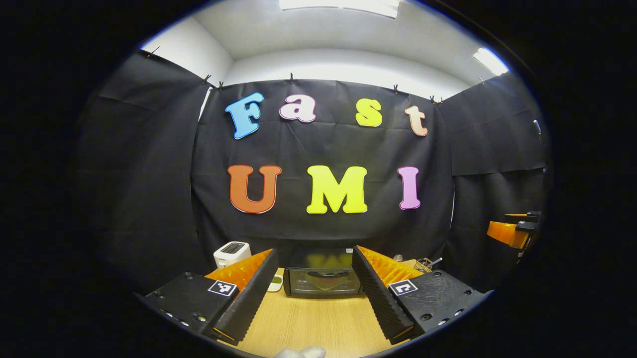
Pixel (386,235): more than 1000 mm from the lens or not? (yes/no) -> No
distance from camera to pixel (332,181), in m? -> 0.835
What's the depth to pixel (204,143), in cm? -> 73.4
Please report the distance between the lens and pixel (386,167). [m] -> 0.854
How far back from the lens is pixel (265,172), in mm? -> 813
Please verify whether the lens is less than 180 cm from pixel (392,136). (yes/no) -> Yes
